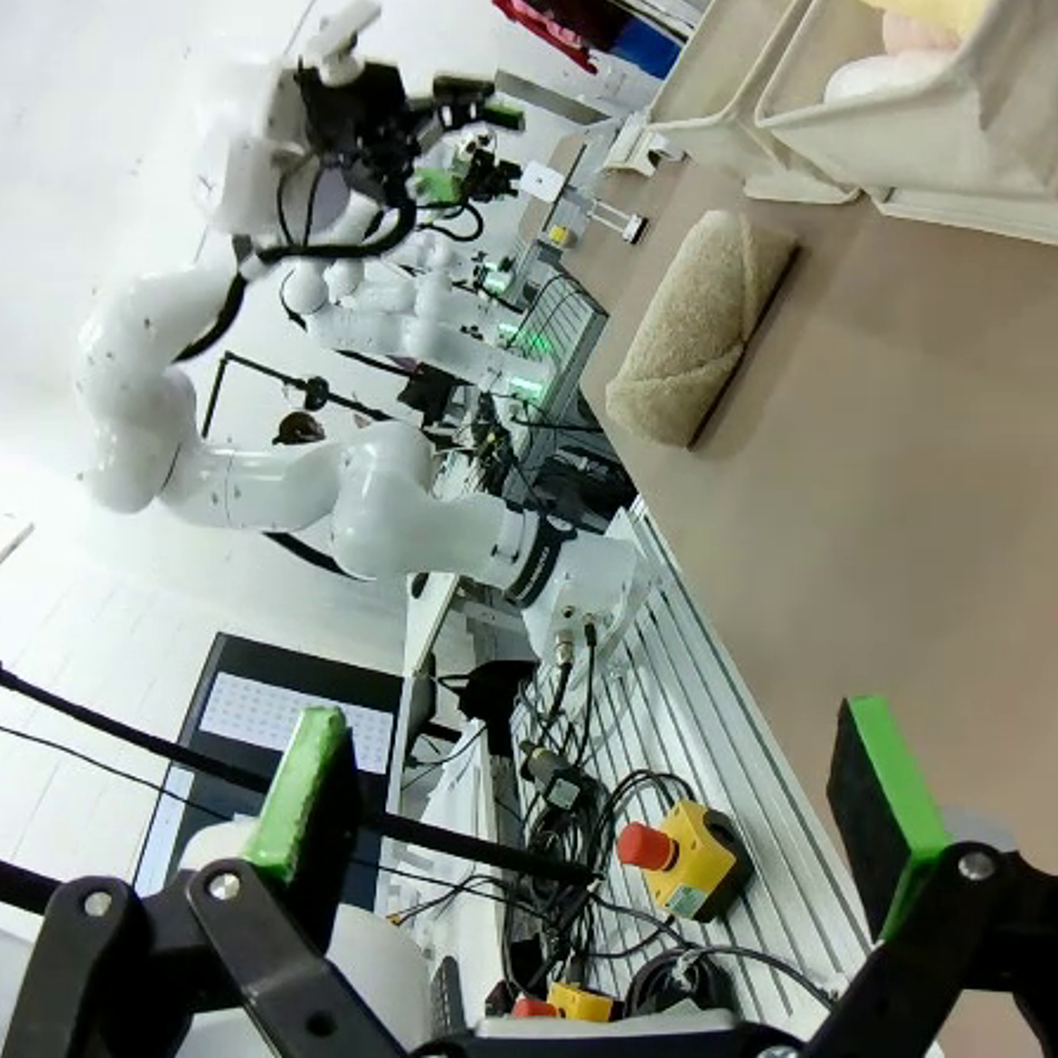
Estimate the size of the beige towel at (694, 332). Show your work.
Real size ≈ 20.2 cm
Edge pixels: (641, 435), (750, 225)
Size in pixels = √((750 - 641)² + (435 - 225)²) = 237 px
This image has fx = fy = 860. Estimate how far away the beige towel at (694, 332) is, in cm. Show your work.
Depth = focal length · real size / size in pixels = 860 · 20.2 / 237 = 73.3 cm
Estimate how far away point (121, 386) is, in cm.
79.3
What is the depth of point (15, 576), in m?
3.106
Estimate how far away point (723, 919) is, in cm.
68.7
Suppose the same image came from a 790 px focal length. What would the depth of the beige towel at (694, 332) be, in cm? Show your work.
Depth = focal length · real size / size in pixels = 790 · 20.2 / 237 = 67.3 cm
